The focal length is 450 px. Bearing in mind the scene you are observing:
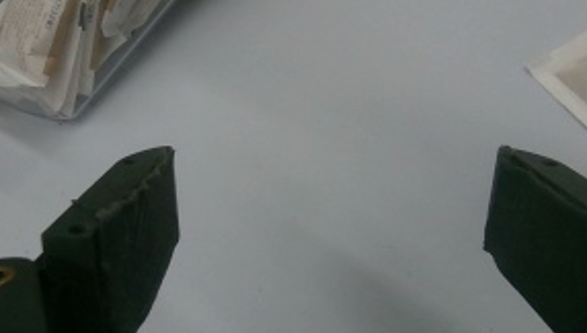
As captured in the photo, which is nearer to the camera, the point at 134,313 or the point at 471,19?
the point at 134,313

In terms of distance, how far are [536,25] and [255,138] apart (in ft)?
0.45

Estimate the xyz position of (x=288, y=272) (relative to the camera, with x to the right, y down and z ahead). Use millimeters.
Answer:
(-2, 36, 153)

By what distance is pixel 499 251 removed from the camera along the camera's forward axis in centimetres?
9.3

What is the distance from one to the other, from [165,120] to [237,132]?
35 millimetres

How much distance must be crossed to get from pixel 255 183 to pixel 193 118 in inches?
1.81

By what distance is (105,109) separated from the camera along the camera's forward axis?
0.672 ft

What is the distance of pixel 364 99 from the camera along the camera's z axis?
188 millimetres

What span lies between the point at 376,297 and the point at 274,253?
3.7 centimetres

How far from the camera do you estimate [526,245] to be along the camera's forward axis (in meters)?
0.09

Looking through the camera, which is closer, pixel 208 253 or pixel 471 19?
pixel 208 253

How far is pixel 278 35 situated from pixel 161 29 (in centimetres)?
6.4

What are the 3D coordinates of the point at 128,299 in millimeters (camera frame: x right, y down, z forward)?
(-27, 22, 74)

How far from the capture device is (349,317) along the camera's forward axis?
0.14 meters

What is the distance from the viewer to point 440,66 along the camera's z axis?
19.3 cm

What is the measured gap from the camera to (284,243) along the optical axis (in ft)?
0.52

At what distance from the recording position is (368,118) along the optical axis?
0.18m

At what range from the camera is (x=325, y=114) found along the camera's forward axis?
0.19 metres

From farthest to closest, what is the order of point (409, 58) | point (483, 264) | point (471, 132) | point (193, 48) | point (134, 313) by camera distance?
point (193, 48) > point (409, 58) > point (471, 132) > point (483, 264) > point (134, 313)

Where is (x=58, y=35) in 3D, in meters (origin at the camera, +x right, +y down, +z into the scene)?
(-0.097, -0.054, 0.179)

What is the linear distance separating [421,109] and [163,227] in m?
0.13

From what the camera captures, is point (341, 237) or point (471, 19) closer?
point (341, 237)

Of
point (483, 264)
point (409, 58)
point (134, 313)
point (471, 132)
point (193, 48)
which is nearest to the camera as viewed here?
point (134, 313)
